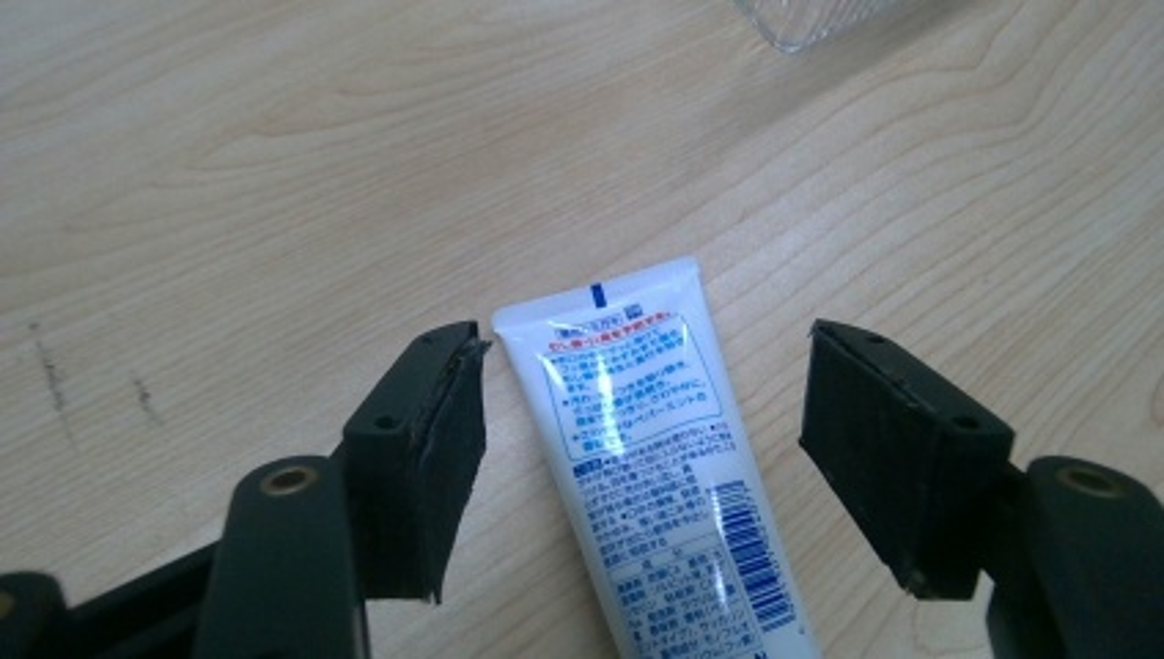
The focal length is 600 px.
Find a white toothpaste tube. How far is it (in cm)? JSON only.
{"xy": [613, 344], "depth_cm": 16.5}
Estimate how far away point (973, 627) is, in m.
0.154
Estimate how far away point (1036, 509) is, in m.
0.061
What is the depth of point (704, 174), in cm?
19.1
